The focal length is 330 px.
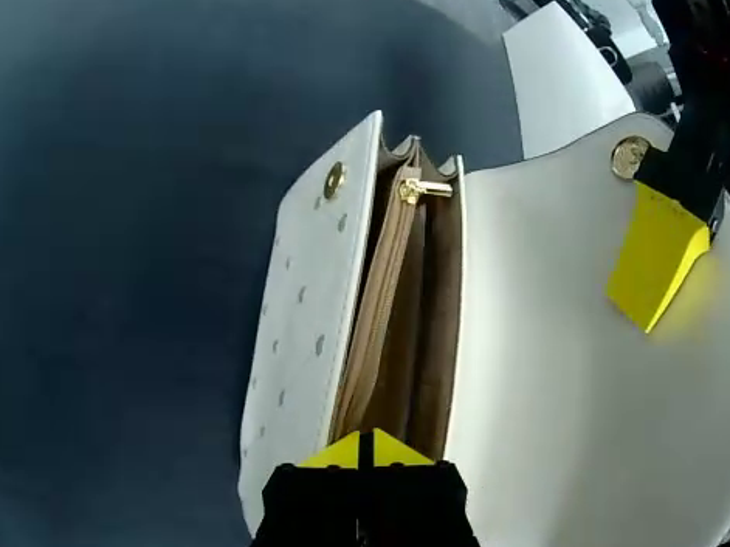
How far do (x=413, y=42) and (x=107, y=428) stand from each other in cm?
48.5

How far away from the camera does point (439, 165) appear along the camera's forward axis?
0.311 metres

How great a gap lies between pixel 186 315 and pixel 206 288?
0.022 m

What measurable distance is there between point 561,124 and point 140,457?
541 millimetres

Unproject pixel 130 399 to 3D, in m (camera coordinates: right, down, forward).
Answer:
(-0.151, 0.076, 0.160)

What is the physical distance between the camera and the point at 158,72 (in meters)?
0.193

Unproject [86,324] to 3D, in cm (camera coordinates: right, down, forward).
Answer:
(-17.9, 2.7, 15.2)

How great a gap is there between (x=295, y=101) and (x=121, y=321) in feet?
0.705

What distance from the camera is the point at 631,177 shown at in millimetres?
86

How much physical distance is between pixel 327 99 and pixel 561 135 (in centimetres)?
28.9

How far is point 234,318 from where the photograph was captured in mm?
203

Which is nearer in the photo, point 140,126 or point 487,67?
point 140,126

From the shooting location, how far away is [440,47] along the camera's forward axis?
35.7cm

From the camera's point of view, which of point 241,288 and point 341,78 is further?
point 341,78

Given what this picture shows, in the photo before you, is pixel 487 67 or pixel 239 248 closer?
pixel 239 248

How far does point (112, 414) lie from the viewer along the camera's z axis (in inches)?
5.94

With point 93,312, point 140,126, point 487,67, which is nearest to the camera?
point 93,312

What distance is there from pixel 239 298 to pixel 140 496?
0.163 m

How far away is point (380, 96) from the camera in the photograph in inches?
11.44

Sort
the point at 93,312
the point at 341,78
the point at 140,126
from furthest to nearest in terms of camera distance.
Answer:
the point at 341,78, the point at 140,126, the point at 93,312

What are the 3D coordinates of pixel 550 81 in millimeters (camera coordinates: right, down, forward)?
(263, -285, 357)

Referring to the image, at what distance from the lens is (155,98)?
0.191m

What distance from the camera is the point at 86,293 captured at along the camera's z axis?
155 millimetres
